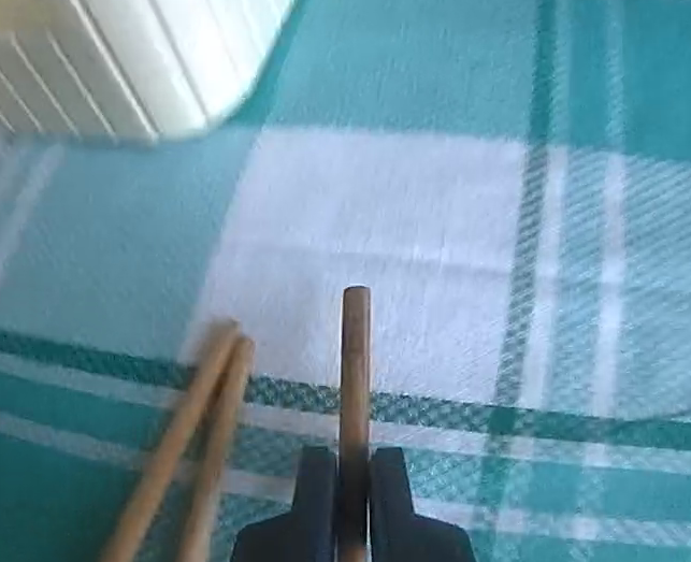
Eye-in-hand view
Which is at a greater distance from the camera, the spot at pixel [314, 536] or the spot at pixel [464, 499]?
The spot at pixel [464, 499].
Which is at a greater distance from the camera, the wooden chopstick near [354, 365] or the spot at pixel [117, 109]?
The spot at pixel [117, 109].
Quick one: depth of the spot at pixel [26, 60]?
6.1 inches.
